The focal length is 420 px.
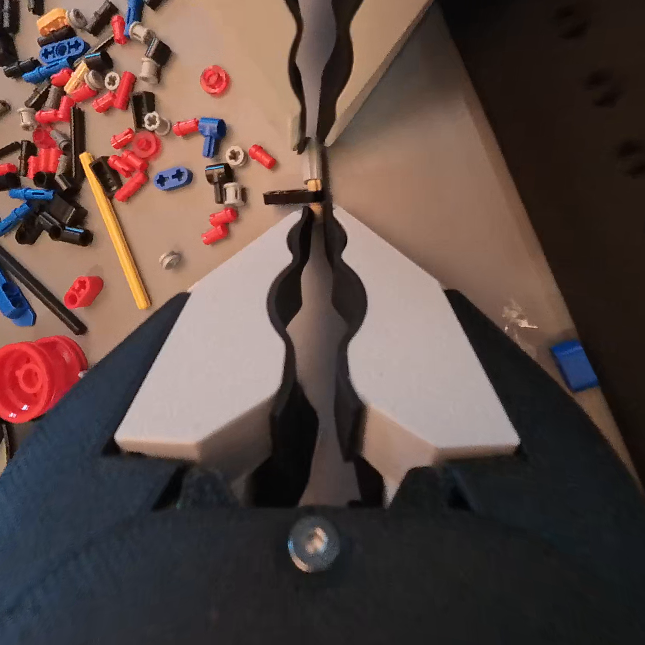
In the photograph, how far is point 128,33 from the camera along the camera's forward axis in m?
0.152

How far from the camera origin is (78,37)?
15.8 cm

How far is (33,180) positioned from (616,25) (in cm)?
22.5

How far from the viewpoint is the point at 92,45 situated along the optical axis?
162 millimetres

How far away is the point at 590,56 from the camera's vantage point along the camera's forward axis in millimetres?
106

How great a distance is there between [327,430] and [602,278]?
4.05 inches

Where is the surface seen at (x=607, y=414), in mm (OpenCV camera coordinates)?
(90, 27, 139)

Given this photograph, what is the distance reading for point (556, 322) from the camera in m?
0.138

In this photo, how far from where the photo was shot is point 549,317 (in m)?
0.138

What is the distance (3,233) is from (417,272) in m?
0.188

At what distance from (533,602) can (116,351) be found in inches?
2.91

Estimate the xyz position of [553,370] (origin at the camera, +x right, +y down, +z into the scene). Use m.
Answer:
(0.075, 0.013, 0.141)

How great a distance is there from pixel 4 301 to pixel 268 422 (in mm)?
170

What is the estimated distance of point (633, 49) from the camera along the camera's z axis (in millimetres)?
103

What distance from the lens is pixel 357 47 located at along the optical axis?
101 mm

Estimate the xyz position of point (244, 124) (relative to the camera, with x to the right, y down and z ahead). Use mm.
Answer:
(-30, -78, 151)

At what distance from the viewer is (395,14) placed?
3.73 inches
